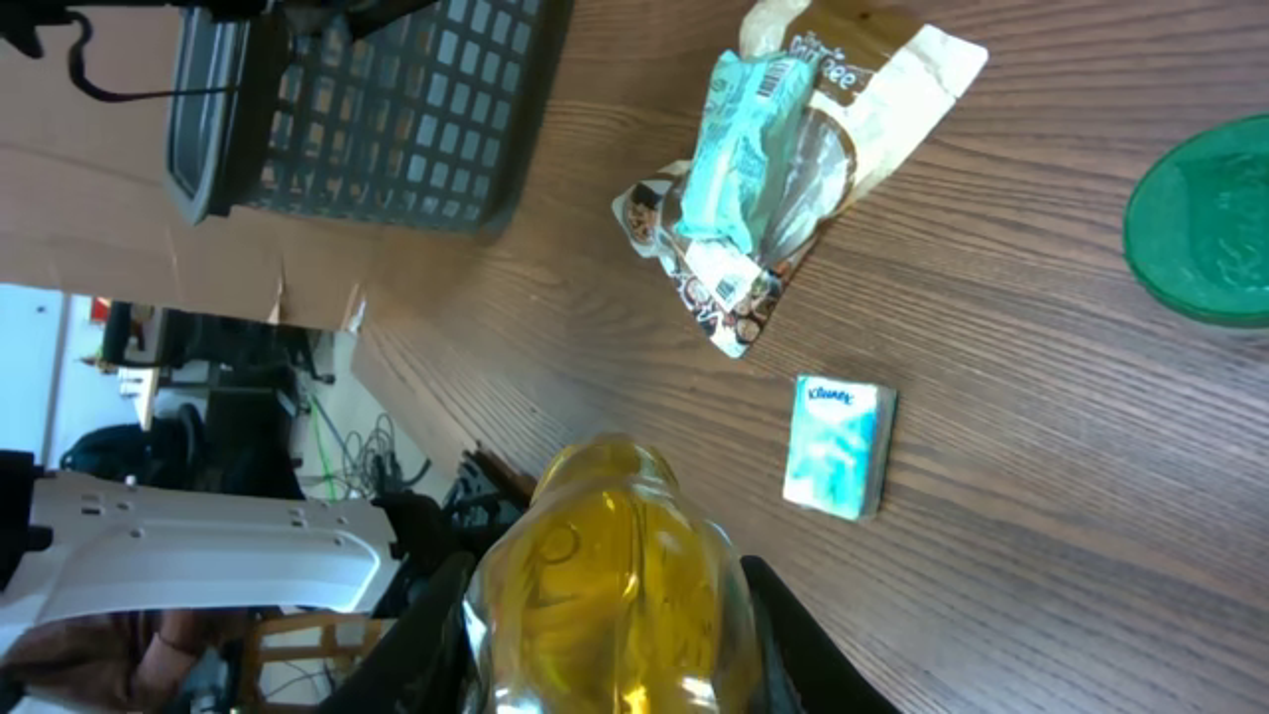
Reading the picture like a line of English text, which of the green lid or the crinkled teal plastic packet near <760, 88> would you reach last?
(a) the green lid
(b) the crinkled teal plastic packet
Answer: (a)
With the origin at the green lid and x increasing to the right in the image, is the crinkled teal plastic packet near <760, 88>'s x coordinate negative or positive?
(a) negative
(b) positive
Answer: (a)
